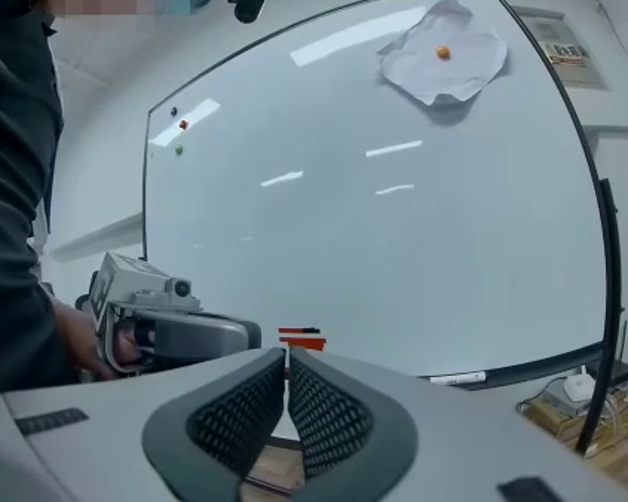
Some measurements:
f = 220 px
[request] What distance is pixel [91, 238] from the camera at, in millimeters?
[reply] Pixel [91, 238] sits 1507 millimeters from the camera.
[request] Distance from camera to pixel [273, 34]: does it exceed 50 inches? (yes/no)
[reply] No
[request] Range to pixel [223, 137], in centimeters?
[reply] Pixel [223, 137] has a depth from the camera of 53.3 centimeters.
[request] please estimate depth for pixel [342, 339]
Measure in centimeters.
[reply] Along the camera's viewing axis, pixel [342, 339] is 44.3 centimeters out.
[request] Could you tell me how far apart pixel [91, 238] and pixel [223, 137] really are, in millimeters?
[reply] As the crow flies, pixel [91, 238] to pixel [223, 137] is 2063 millimeters.
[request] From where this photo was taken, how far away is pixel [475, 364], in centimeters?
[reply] The camera is separated from pixel [475, 364] by 35.8 centimeters.
